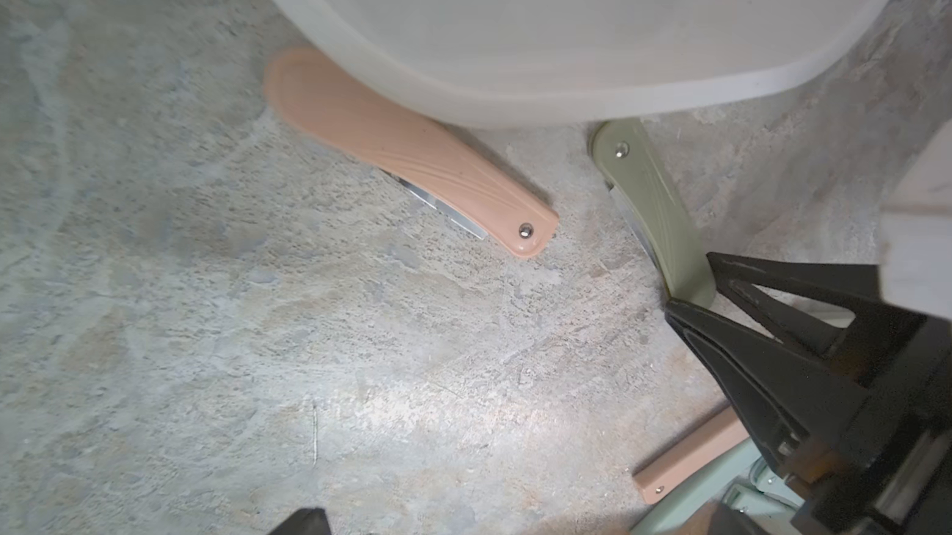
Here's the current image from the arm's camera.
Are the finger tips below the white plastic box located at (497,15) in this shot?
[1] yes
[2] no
1
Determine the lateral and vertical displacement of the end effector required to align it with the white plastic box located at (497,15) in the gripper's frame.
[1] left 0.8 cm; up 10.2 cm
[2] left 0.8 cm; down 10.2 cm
1
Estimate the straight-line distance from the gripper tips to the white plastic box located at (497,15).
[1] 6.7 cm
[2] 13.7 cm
2
